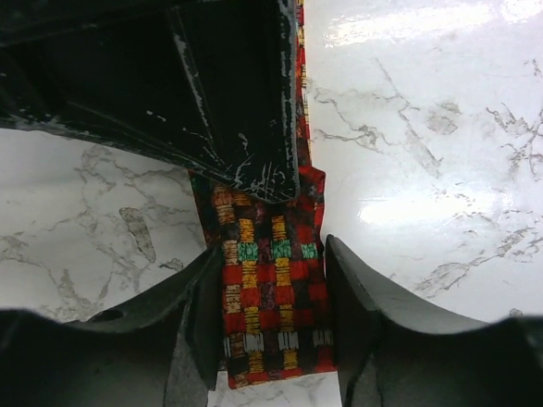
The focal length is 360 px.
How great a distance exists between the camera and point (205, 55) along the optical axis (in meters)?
0.087

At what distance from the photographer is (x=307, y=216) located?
0.134 metres

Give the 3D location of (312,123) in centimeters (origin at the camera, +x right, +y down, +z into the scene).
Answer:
(1.6, -3.2, 14.4)

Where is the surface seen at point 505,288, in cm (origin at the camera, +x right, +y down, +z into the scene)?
(10.0, 3.6, 15.1)

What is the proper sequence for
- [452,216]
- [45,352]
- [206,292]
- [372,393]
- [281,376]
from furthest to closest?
[452,216], [281,376], [206,292], [372,393], [45,352]

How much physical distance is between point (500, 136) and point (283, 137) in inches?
3.62

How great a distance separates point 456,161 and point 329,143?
5.1 centimetres

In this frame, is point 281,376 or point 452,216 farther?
point 452,216

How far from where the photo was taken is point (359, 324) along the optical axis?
3.36 inches

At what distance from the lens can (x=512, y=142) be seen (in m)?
0.140

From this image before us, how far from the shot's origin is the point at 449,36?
0.440ft

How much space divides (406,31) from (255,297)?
11.3 centimetres

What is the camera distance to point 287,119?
10.4cm

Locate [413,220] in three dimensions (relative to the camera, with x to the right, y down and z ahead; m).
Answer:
(0.059, 0.007, 0.149)

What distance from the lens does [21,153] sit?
0.516ft

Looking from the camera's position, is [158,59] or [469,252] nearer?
[158,59]

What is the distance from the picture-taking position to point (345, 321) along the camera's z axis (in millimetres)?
104

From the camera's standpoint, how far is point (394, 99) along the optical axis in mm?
140

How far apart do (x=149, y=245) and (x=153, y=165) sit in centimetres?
3.5

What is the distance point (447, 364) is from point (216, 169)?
0.085 metres

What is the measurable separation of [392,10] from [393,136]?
1.85 inches

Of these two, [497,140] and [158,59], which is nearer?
[158,59]

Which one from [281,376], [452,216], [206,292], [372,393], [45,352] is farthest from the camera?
[452,216]
